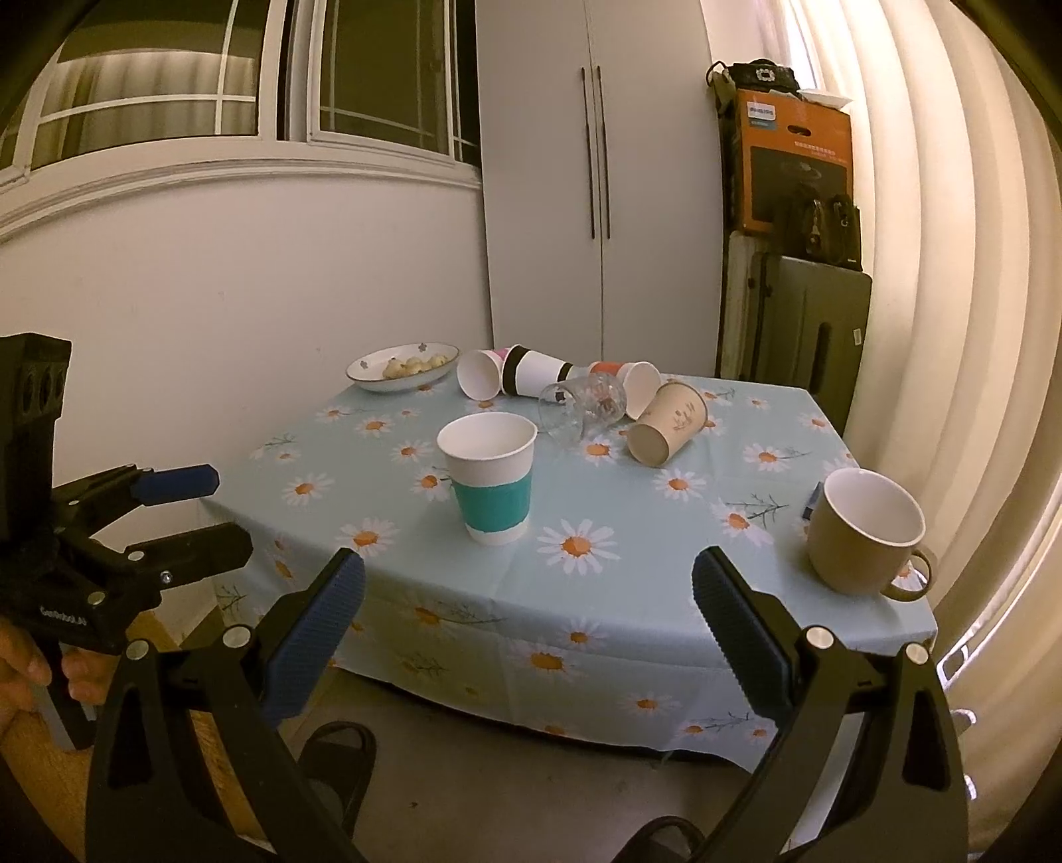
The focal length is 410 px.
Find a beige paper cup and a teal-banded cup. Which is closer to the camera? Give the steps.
Beige paper cup: at (676, 411), depth ≈ 40.8 cm
Teal-banded cup: at (503, 457), depth ≈ 28.0 cm
Comparison: 28.0 < 40.8
Closer: teal-banded cup
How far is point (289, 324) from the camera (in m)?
0.807
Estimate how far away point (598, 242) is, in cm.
151.3
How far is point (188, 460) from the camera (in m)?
0.587
